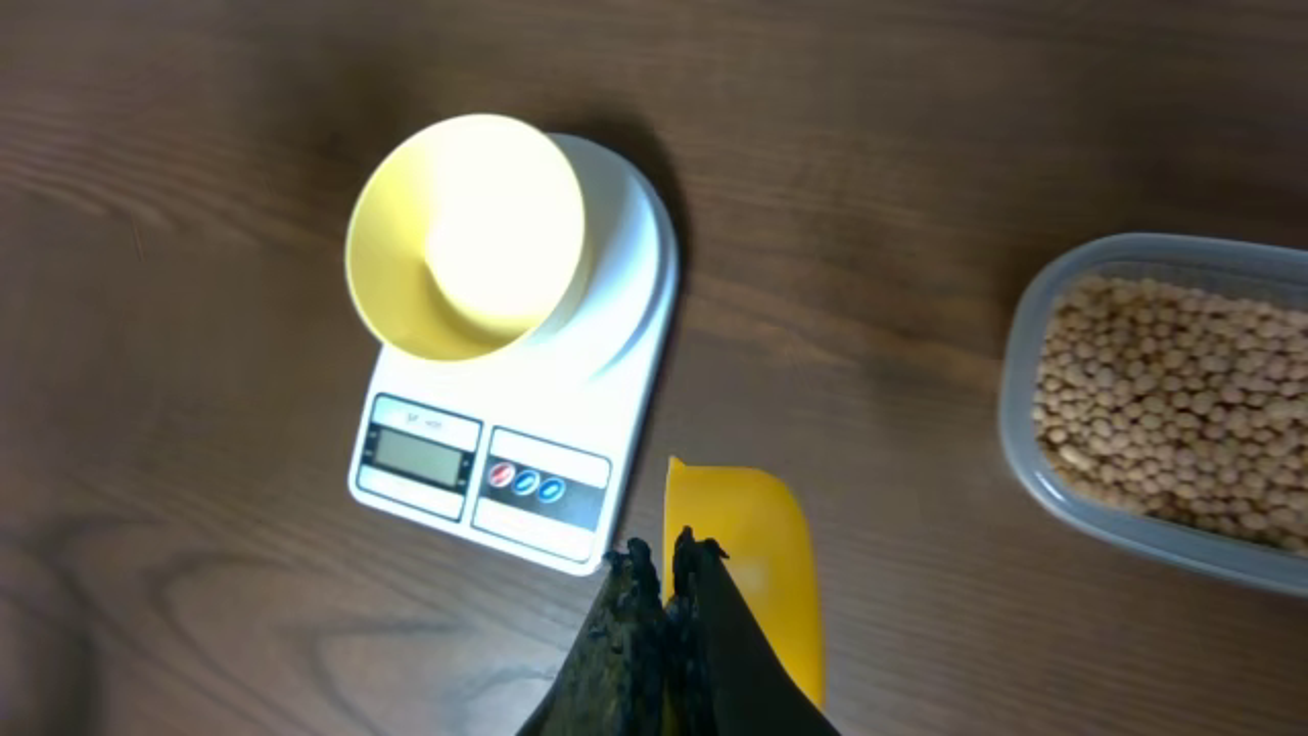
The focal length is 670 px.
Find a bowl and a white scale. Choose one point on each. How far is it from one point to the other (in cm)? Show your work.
Bowl: at (464, 242), depth ≈ 35.0 cm
White scale: at (497, 446), depth ≈ 34.7 cm
Difference in the image plane ≈ 10.9 cm
Depth difference = 35.0 − 34.7 = 0.3 cm
Distance = √(difference in the image plane² + depth difference²) = √(10.9² + 0.3²) = 10.9 cm
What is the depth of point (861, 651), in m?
0.313
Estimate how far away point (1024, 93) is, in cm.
34.2
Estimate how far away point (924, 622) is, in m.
0.310
